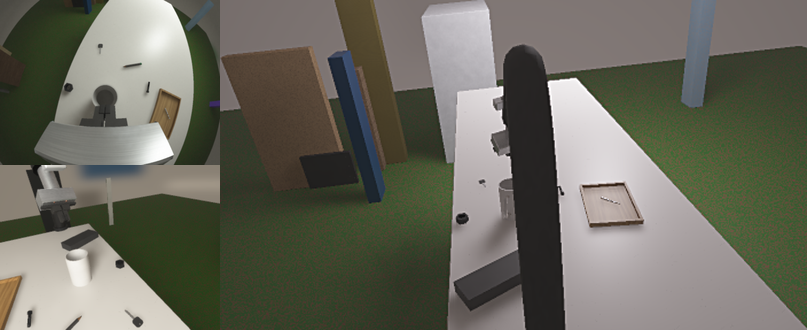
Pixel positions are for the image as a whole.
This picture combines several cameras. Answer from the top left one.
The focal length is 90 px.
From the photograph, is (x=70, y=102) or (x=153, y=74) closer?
(x=70, y=102)

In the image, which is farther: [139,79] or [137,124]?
[139,79]

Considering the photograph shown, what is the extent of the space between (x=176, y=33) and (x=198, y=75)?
1.912 m

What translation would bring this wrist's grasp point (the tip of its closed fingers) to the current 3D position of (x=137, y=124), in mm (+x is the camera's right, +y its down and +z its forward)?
(113, 129, 188)

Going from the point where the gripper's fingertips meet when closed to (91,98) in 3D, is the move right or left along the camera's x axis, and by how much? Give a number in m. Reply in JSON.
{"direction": "left", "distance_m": 0.064}

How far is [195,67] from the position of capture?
139.6 cm

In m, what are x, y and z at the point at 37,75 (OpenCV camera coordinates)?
(-1.241, -0.130, 1.148)

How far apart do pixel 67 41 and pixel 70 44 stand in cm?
9.3

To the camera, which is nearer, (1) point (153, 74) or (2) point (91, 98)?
(2) point (91, 98)

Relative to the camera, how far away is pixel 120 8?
45.5 centimetres

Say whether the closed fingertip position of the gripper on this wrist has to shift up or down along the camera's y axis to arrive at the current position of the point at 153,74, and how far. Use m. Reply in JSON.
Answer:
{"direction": "up", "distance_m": 0.073}

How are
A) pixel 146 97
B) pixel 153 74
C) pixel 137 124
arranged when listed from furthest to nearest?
pixel 153 74 > pixel 146 97 > pixel 137 124

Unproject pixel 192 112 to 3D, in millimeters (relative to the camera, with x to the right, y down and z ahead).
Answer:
(1717, 611, 1161)

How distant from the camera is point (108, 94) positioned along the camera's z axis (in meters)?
0.324

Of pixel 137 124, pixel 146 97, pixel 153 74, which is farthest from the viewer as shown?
pixel 153 74

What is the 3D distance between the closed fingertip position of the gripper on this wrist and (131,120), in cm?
23.8

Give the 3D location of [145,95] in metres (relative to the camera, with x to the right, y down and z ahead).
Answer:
(0.143, 0.054, 0.336)

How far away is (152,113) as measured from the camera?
1.048 ft

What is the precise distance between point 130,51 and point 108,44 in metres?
0.109

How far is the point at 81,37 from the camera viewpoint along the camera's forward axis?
1337mm

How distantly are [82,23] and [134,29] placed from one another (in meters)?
1.521

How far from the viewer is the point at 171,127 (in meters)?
0.305

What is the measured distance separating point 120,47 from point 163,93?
28.6cm

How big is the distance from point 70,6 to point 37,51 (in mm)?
1503

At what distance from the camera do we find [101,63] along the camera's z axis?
354 mm

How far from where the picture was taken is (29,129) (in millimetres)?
923

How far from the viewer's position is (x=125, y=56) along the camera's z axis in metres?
0.367
